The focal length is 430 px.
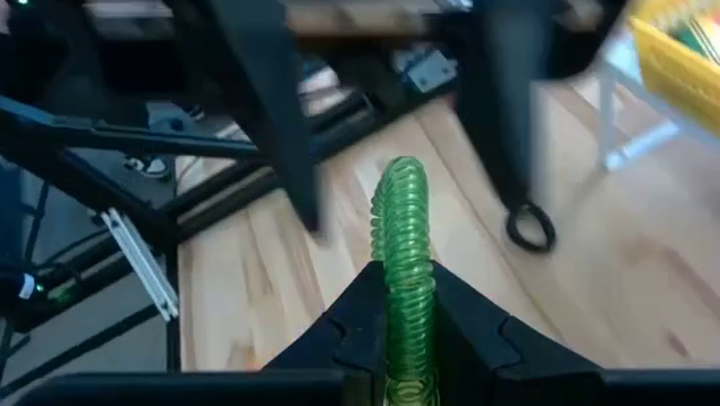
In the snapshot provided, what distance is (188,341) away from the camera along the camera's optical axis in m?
0.506

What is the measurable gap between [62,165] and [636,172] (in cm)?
58.2

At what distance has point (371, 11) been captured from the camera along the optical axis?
0.137m

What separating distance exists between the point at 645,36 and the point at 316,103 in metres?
0.461

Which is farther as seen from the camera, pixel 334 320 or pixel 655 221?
pixel 655 221

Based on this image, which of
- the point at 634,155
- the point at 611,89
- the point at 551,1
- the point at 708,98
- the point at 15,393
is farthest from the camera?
the point at 15,393

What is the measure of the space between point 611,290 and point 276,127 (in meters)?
0.351

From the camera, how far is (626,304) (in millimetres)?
338

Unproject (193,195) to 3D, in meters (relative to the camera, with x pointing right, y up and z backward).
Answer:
(-0.238, 0.011, -0.622)

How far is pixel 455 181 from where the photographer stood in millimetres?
473

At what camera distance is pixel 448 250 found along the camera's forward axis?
1.415 ft

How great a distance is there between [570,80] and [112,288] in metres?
0.660

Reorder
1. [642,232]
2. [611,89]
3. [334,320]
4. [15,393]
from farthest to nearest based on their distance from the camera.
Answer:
[15,393] → [642,232] → [611,89] → [334,320]

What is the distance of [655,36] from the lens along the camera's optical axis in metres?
0.231

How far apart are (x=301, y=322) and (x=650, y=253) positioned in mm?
334

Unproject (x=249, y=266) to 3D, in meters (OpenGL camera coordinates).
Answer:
(-0.136, -0.078, -0.531)

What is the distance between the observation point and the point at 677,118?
0.870 feet

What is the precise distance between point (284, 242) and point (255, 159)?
0.363ft

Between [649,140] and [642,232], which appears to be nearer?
[642,232]

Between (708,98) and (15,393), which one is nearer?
(708,98)

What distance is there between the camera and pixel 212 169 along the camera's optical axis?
648 millimetres

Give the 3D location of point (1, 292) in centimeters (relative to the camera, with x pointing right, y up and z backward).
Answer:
(-49.0, -12.3, -59.3)

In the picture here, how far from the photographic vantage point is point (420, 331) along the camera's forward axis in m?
0.088
